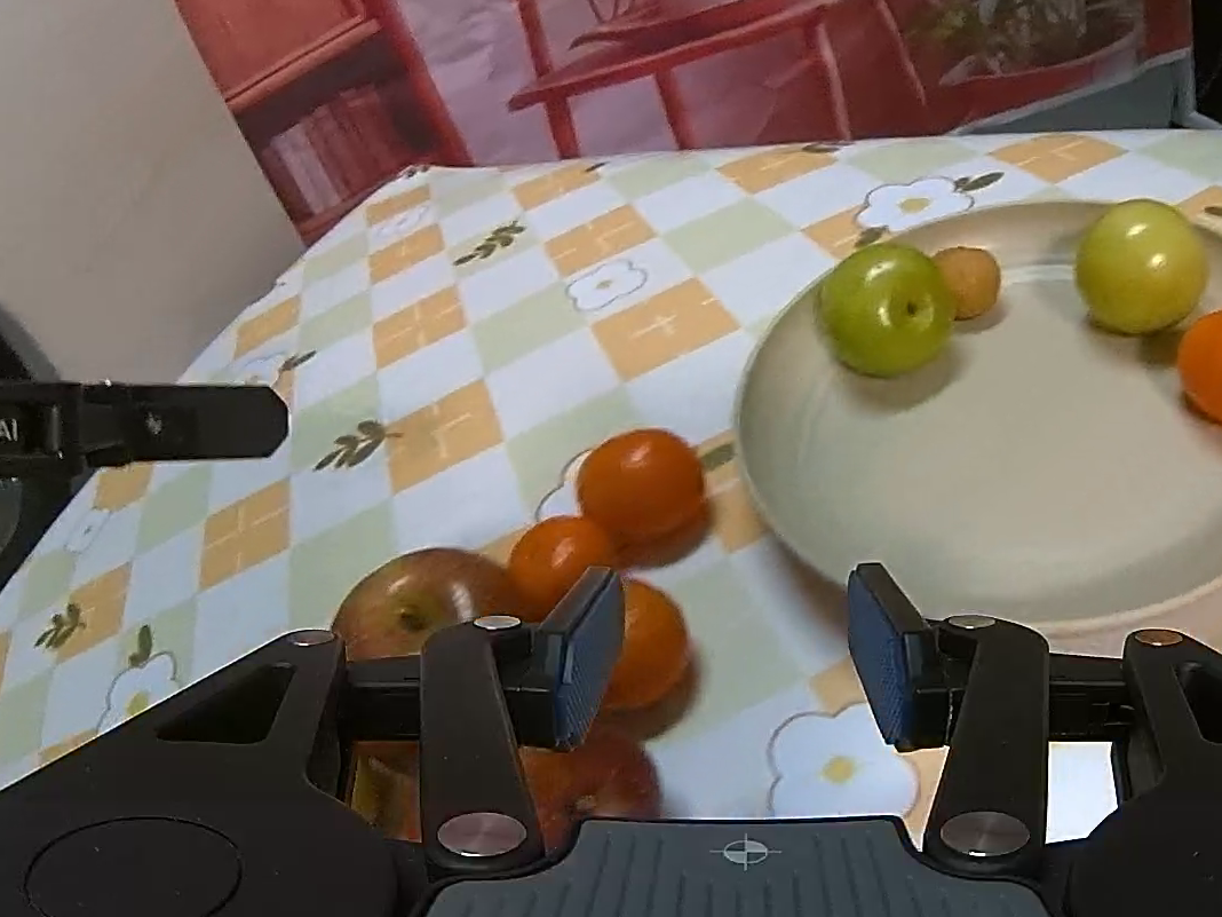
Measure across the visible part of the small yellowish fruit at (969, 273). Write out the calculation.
Real size: about 2.6 cm
Edges: (960, 247), (985, 314)
Apparent size = sqrt((985 - 960)^2 + (314 - 247)^2) = 72 px
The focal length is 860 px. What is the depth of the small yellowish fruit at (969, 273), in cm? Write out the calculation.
Depth = focal length * real size / apparent size = 860 * 2.6 / 72 = 31.1 cm
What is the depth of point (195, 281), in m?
1.096
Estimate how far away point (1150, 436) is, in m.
0.246
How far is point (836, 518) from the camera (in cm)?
25.9
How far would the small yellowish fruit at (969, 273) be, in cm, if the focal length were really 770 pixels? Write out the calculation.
Depth = focal length * real size / apparent size = 770 * 2.6 / 72 = 27.8 cm
